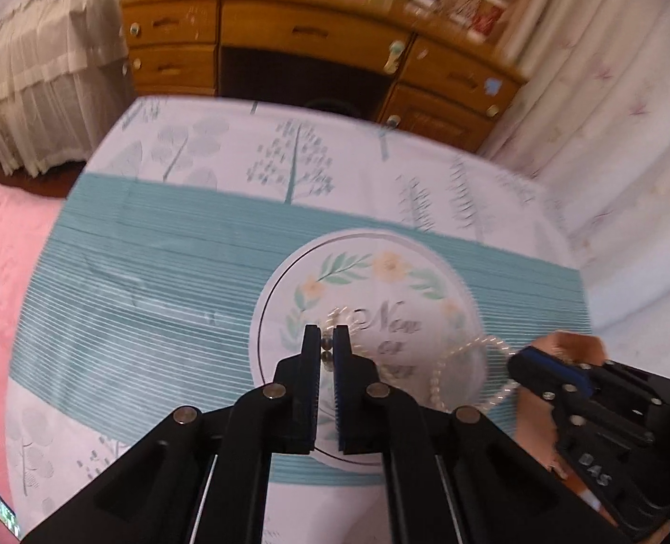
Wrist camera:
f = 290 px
Report the depth value at the surface at (x=138, y=357). -> 6.9 in, roughly.
depth of the surface at (x=464, y=111) -> Looks like 27.8 in.
how far away is the surface at (x=356, y=378) from the camera in this shot -> About 3.6 in.
The surface at (x=357, y=67): how much farther than the surface at (x=160, y=167)? -> Around 15.4 in deeper.
How much distance separates the camera from the surface at (x=490, y=341)? -> Estimated at 9.8 in.
Could you estimate how far the surface at (x=446, y=300) is from the camera? -> I'd say 10.1 in.
